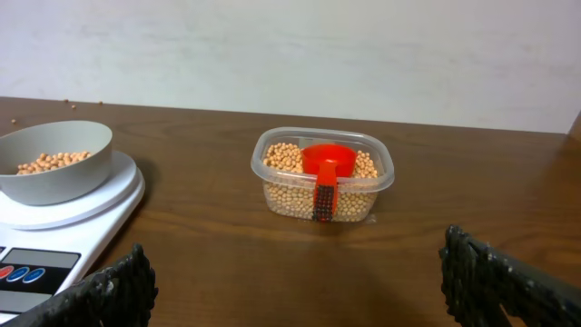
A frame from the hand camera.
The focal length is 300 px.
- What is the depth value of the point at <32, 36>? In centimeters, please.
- 56.1cm
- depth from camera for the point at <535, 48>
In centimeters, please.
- 52.1cm
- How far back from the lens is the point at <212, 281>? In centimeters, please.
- 27.6cm
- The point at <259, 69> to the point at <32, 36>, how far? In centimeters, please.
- 44.0cm
